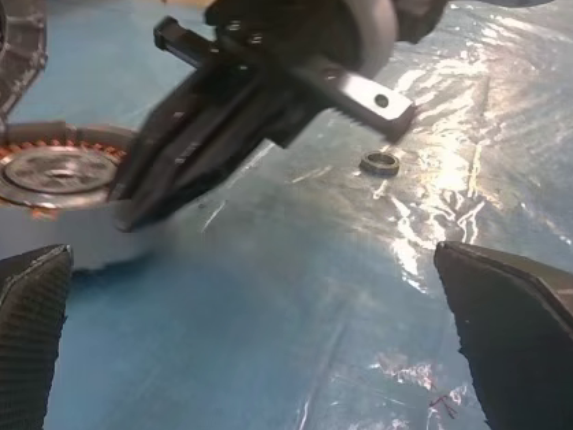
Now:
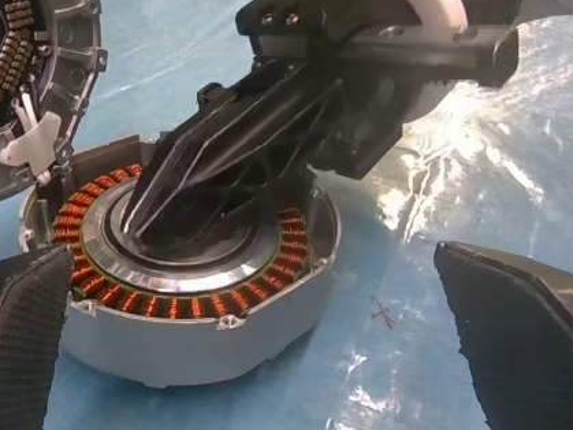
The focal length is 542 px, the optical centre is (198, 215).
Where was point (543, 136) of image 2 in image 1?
out of view
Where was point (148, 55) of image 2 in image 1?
hidden
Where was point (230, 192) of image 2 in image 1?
moved
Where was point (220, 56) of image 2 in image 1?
hidden
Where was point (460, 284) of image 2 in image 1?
on the gripper
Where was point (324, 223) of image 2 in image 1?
moved
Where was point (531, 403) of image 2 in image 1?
on the gripper
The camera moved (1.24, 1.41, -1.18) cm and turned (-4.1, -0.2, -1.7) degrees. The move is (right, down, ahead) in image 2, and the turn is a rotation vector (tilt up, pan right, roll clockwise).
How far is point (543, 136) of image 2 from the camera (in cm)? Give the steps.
Match in image 1: out of view, so can't triangulate
Depth by eye: about 28.6 cm
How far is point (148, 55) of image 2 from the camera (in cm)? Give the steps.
Match in image 1: hidden, so can't triangulate
Depth by eye: about 36.6 cm
